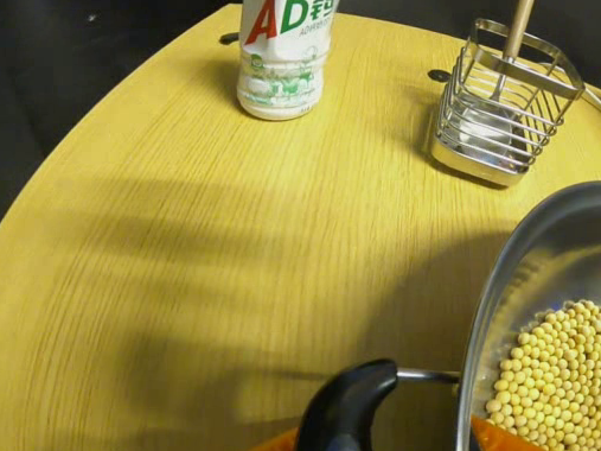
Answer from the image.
Camera-to-point at x=434, y=277 range?
A. 19 cm
B. 9 cm
C. 13 cm

A

How far does the camera sit from the point at x=298, y=270?
A. 13 cm
B. 19 cm

B

Which is at a greater distance from the camera, the point at x=448, y=7 or the point at x=251, y=199?
A. the point at x=448, y=7
B. the point at x=251, y=199

A

